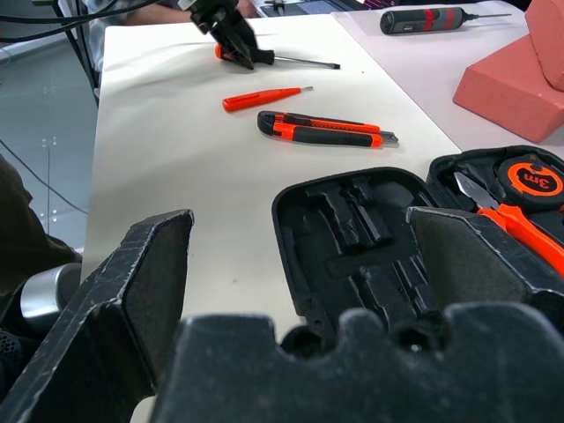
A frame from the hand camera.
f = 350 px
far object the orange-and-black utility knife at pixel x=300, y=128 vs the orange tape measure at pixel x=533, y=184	orange-and-black utility knife
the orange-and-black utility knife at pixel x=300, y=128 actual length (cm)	14.6
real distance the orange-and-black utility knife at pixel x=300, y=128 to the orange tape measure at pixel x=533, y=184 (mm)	210
